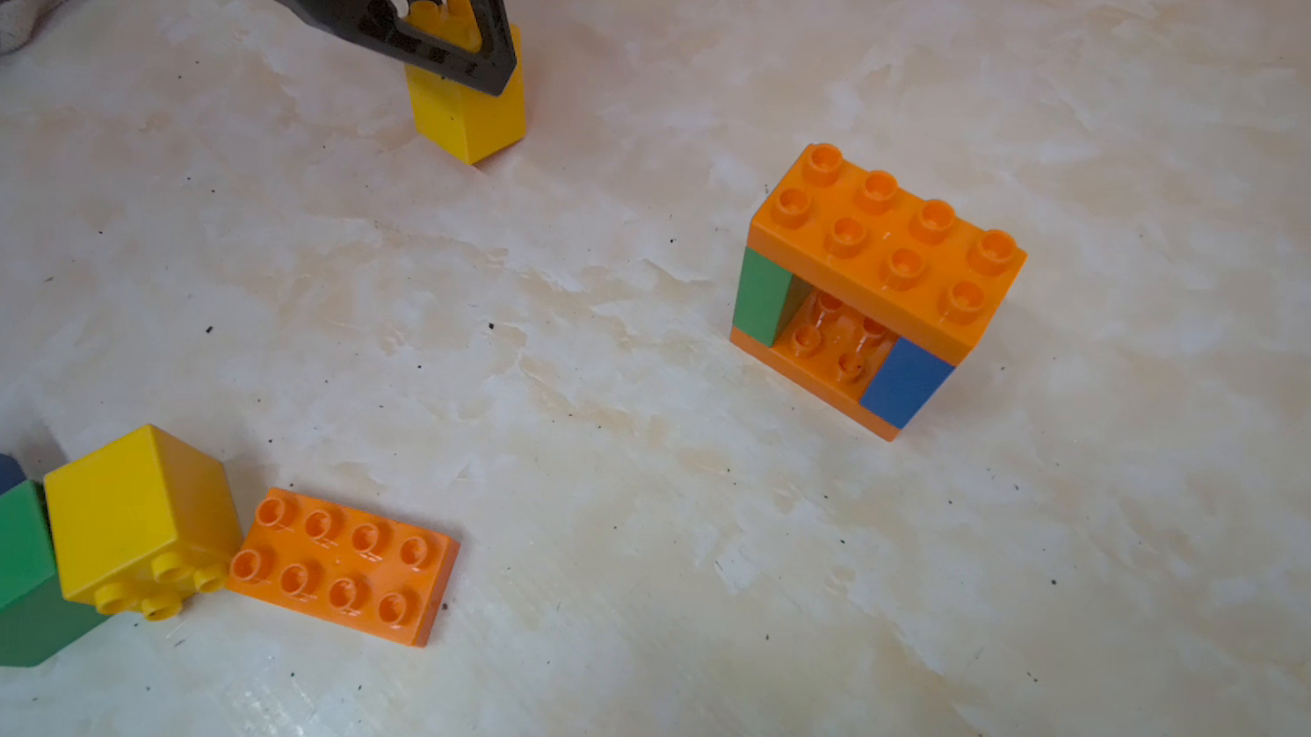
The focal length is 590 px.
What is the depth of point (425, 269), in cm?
23.0
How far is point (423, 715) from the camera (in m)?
0.173
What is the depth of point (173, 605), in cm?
18.0
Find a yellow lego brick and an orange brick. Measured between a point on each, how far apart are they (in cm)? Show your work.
Yellow lego brick: at (146, 534), depth ≈ 16.3 cm
Orange brick: at (351, 567), depth ≈ 18.0 cm
Offset across the image ≈ 5.1 cm
Depth offset = 18.0 - 16.3 = 1.7 cm
Straight-line distance = sqrt(offset across the image^2 + depth offset^2) = sqrt(5.1^2 + 1.7^2) = 5.4 cm
